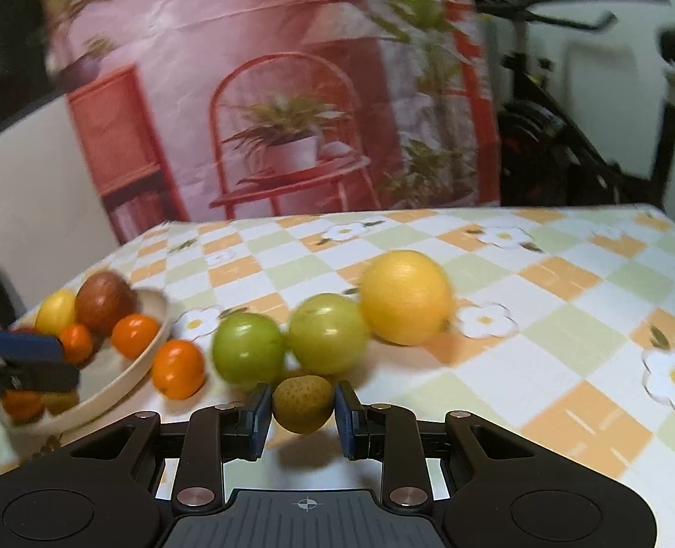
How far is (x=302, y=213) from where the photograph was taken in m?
1.00

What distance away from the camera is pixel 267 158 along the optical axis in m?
0.91

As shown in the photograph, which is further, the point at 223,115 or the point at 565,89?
the point at 565,89

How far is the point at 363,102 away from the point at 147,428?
101.7cm

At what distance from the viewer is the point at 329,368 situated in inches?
7.59

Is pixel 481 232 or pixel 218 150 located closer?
pixel 481 232

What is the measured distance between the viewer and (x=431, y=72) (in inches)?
37.91

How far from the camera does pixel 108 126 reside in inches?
28.20

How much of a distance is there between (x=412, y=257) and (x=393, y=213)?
24.8 cm

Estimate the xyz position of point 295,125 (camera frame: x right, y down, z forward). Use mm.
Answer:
(-105, -398, 902)

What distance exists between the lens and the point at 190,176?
2.794ft

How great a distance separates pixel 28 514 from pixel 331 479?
13.3 cm

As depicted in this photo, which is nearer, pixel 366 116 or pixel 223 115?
pixel 223 115

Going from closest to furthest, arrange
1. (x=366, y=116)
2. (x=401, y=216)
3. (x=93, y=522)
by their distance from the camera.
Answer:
(x=93, y=522), (x=401, y=216), (x=366, y=116)

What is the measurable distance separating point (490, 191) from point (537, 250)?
1.01 meters

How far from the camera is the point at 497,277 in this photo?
268 millimetres

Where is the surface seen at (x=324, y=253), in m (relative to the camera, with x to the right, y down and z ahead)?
(-0.014, -0.021, 0.373)

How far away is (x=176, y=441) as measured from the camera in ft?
0.27

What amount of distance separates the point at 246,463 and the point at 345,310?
96 mm

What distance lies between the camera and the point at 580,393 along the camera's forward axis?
0.15 metres

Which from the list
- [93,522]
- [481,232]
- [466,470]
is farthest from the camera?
[481,232]

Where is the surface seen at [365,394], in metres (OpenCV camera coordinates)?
(0.016, 0.065, 0.189)

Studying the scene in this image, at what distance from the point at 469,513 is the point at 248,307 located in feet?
0.91
